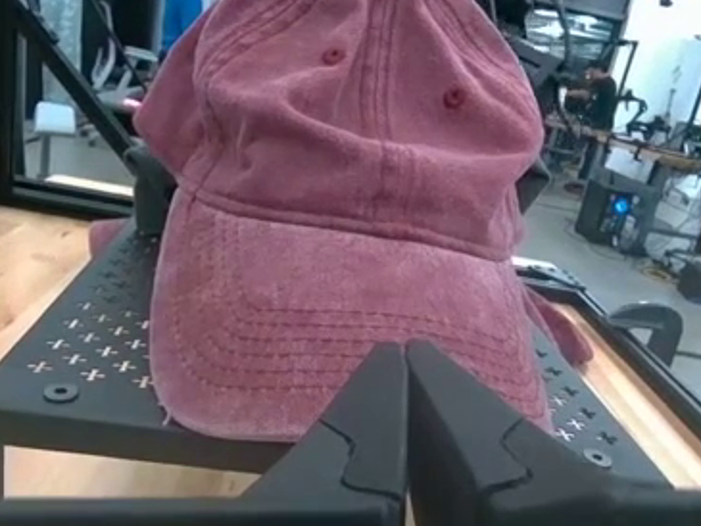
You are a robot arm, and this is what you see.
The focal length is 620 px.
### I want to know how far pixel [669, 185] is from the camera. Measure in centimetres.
494.7 cm.

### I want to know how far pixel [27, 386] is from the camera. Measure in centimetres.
18.0 cm.

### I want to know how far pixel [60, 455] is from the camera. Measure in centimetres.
34.9 cm.

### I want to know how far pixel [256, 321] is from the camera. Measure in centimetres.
18.6 cm.

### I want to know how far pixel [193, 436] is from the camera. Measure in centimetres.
17.5 cm.

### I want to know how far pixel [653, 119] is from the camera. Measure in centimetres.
524.4 cm.

